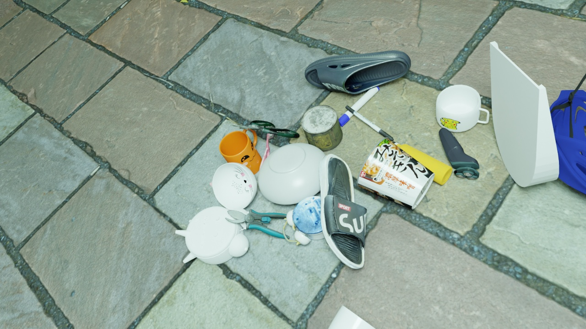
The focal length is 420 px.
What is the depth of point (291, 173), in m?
0.943
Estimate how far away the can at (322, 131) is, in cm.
102.7
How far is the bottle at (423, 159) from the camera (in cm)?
92.0
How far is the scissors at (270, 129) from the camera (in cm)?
102.4
